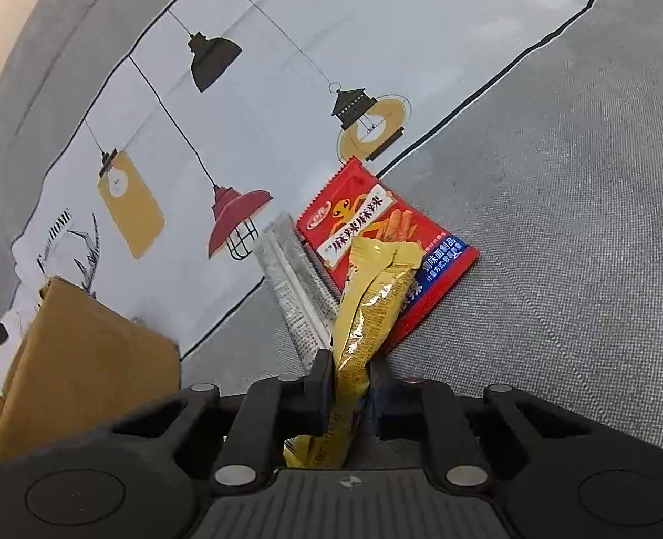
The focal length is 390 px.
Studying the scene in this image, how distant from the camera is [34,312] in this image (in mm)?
465

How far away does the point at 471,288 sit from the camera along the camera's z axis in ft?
0.517

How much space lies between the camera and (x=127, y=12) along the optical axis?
34.2 cm

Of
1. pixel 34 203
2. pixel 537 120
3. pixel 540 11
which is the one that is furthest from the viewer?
pixel 34 203

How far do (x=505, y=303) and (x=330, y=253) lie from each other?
109mm

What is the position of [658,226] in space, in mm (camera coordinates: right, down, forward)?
(118, -16, 107)

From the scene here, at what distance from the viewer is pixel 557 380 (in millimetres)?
112

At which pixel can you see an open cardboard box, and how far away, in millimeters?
(88,353), 247 millimeters

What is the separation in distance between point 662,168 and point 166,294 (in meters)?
0.389

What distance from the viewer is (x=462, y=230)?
17.8cm

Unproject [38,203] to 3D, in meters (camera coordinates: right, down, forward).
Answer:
(-0.408, -0.090, 0.429)

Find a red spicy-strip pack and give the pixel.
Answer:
(372, 227)

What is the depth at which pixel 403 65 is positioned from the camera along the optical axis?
0.267 m

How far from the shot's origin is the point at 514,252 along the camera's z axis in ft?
0.494

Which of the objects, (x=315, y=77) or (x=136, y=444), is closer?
(x=136, y=444)

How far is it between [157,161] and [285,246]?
0.636 ft

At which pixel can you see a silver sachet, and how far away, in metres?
(293,280), 0.241 metres

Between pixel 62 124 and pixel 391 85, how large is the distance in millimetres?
414

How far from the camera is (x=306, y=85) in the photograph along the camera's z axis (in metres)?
0.301

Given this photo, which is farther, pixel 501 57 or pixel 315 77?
pixel 315 77
